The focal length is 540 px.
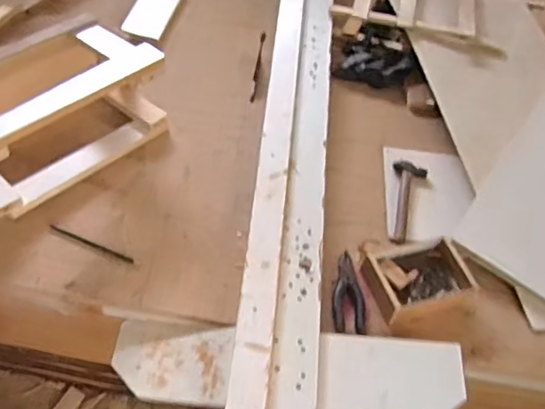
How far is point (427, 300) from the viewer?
2.745 feet

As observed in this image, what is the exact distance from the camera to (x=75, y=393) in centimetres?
139.6

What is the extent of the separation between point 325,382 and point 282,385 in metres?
0.062

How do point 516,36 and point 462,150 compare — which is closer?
point 462,150

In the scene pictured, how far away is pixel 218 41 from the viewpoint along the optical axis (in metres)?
1.239

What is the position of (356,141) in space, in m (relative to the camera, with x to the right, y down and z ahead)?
(0.164, -0.124, 1.089)

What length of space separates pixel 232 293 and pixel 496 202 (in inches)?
19.54

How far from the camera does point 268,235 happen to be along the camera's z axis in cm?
86.1

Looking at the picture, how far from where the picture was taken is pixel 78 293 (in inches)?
31.66

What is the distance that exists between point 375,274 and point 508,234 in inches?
9.78

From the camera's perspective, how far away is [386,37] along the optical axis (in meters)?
1.269

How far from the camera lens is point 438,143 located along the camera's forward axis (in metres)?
1.077

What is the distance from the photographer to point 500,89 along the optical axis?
1.125m

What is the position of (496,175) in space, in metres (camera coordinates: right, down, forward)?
(0.404, -0.052, 1.022)

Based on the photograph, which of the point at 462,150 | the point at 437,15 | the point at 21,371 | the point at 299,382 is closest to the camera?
the point at 299,382

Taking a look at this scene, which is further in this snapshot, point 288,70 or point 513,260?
point 288,70

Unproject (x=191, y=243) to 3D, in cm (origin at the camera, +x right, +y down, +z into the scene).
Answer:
(-13.3, 6.5, 87.8)

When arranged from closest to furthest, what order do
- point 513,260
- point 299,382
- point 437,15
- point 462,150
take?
point 299,382
point 513,260
point 462,150
point 437,15

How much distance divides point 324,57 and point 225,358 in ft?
2.215

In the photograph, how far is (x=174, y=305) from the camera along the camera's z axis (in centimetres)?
81.4

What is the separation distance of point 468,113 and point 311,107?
31.8cm

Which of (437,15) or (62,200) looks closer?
(62,200)

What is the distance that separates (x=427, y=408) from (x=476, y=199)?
0.421m
